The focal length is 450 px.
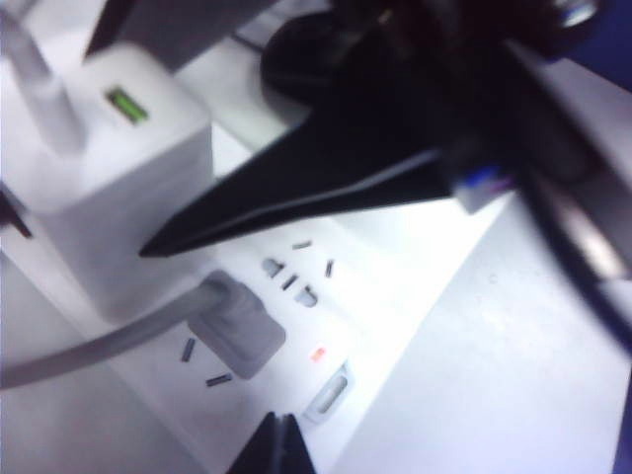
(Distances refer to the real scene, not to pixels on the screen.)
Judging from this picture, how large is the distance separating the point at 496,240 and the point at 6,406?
0.877 ft

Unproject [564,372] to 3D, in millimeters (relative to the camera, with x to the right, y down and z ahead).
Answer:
(135, 76, 254)

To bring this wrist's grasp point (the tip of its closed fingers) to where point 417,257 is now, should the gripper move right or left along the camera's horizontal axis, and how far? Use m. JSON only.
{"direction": "right", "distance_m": 0.052}

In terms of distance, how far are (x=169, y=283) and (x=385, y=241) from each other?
0.099 m

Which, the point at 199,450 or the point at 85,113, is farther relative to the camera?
the point at 199,450

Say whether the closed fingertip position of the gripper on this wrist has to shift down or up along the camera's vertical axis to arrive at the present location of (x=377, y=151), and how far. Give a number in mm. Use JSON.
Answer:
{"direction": "up", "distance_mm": 54}

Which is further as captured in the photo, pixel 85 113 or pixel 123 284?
pixel 123 284

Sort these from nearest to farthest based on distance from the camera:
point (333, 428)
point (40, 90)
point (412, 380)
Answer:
point (40, 90) < point (333, 428) < point (412, 380)

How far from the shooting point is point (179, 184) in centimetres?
10.9

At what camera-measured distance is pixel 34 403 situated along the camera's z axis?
0.145 metres

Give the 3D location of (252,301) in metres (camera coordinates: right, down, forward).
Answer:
(-0.023, 0.021, 0.145)

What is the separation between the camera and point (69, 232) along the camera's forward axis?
0.094 metres

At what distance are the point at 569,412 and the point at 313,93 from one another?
0.712 feet

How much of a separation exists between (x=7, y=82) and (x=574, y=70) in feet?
1.414

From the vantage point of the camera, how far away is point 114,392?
15.2 centimetres

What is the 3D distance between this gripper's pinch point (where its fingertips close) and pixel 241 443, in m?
0.053

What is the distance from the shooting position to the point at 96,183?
0.089 metres

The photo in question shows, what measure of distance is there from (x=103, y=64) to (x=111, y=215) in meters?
0.033

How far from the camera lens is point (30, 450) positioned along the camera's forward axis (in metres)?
0.138

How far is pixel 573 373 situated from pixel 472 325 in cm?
6.2

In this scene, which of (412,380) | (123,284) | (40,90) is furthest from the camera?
(412,380)

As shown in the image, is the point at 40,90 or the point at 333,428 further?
the point at 333,428

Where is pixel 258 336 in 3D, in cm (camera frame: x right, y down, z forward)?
(-2.1, 3.2, 14.4)

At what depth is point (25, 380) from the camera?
0.148 m

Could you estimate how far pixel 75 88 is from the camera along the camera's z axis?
0.095m

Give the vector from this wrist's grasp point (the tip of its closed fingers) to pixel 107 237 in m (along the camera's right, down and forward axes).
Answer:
(-0.041, -0.038, 0.010)

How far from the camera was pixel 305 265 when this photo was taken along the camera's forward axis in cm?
16.6
